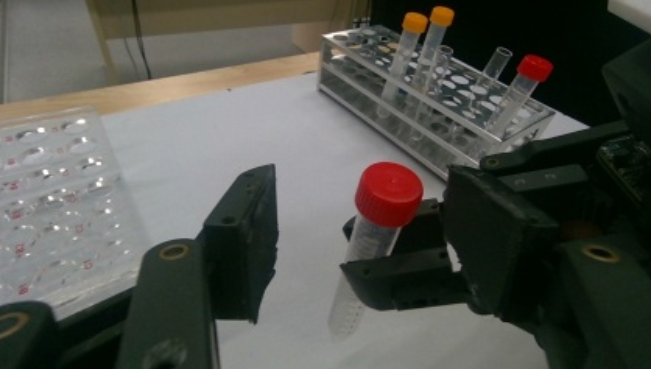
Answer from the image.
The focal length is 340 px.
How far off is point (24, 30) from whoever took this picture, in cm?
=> 203.6
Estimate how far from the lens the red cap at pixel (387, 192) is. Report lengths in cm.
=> 10.4
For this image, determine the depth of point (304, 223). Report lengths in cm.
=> 28.2
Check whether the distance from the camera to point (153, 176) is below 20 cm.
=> no
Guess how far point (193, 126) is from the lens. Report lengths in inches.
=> 14.2
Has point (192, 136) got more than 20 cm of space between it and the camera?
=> yes
